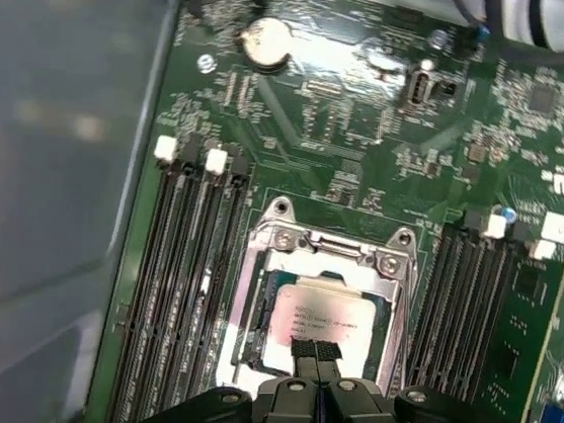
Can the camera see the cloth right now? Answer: no
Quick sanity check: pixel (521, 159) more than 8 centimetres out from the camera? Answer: yes
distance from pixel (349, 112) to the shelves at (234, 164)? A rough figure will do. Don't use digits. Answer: shelves not visible
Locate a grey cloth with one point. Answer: not in the image
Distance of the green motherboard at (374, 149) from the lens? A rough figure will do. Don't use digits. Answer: eighteen centimetres
